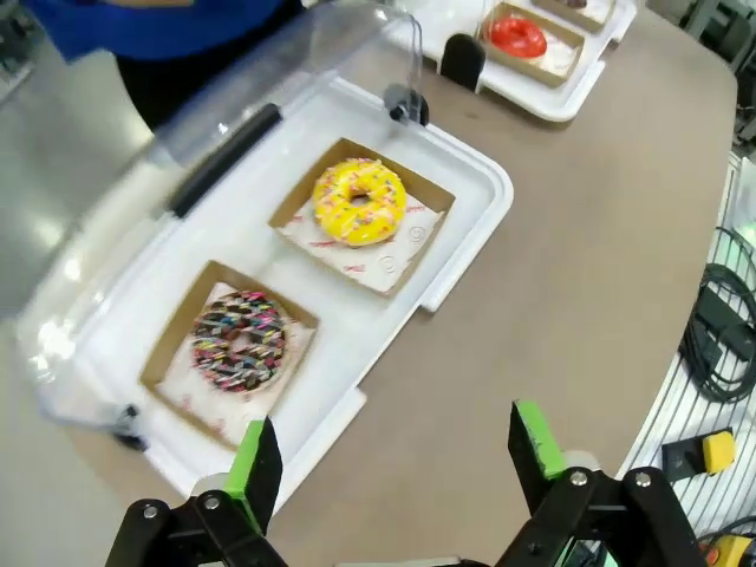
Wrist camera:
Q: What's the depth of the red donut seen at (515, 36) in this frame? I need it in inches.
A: about 19.4 inches
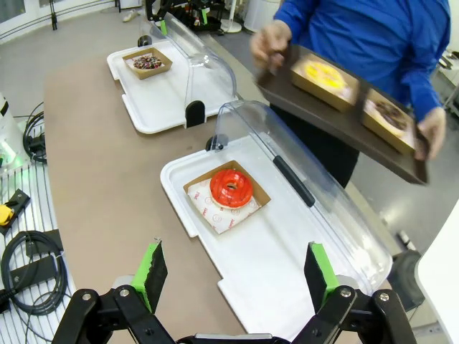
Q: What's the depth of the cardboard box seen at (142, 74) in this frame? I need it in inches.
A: about 29.3 inches
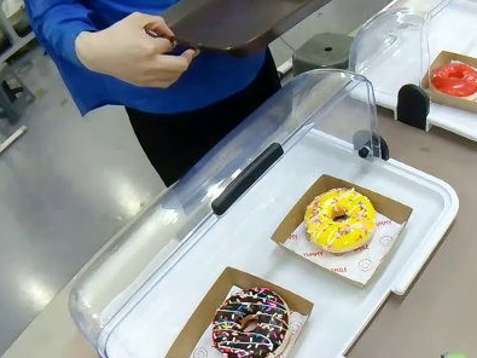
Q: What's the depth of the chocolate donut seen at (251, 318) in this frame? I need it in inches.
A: about 19.7 inches
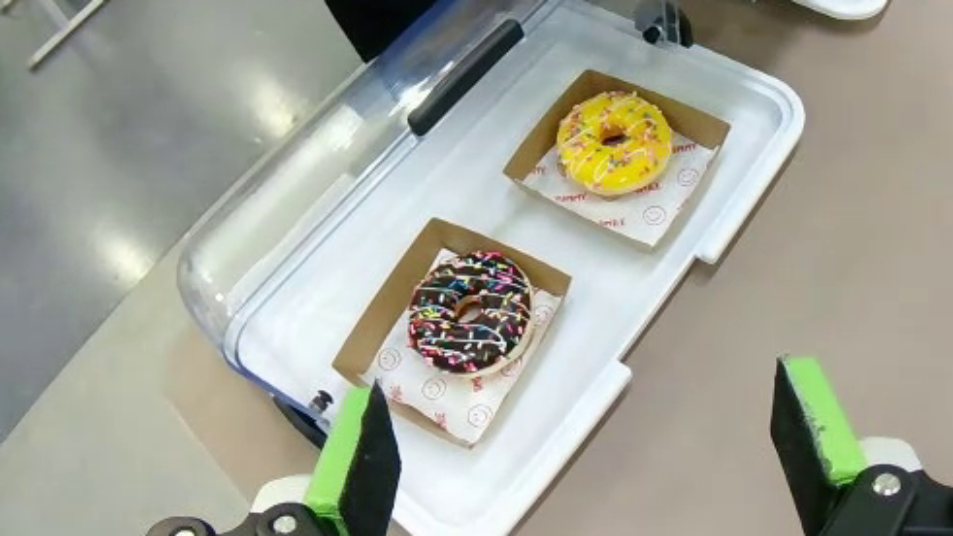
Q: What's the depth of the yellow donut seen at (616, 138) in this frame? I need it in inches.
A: about 22.7 inches
